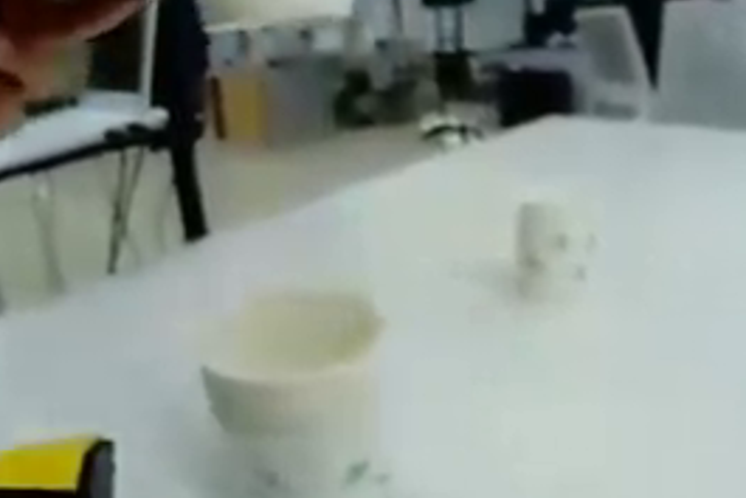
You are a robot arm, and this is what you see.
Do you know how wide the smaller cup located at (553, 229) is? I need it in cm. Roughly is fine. Around 6 cm
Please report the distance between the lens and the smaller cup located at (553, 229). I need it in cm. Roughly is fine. Around 42 cm
